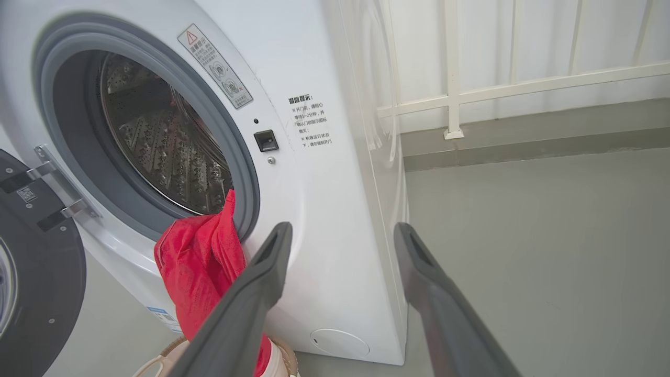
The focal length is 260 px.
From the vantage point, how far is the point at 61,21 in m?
0.243

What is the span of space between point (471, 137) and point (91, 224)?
109.2 centimetres

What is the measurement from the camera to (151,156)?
52.9cm

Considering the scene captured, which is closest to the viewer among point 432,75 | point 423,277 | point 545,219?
point 423,277

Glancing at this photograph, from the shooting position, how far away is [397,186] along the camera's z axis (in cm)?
48.4

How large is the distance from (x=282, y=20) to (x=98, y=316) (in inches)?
41.82

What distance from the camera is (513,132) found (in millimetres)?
897

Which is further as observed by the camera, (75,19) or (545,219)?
(545,219)

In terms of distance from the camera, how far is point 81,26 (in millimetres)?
240

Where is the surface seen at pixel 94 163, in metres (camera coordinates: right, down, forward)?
(-0.383, -0.039, 0.390)

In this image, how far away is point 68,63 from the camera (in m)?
0.282

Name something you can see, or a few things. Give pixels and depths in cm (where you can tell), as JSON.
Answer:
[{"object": "open door", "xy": [41, 272]}, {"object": "white railing", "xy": [450, 94], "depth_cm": 88.8}]

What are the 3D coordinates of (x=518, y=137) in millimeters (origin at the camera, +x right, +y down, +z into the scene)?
(625, -171, 861)

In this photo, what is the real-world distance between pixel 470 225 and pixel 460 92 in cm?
49.0

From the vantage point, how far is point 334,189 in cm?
25.4

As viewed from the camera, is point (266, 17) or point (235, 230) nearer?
point (266, 17)

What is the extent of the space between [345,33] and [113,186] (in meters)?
0.444

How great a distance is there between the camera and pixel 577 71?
2.586ft
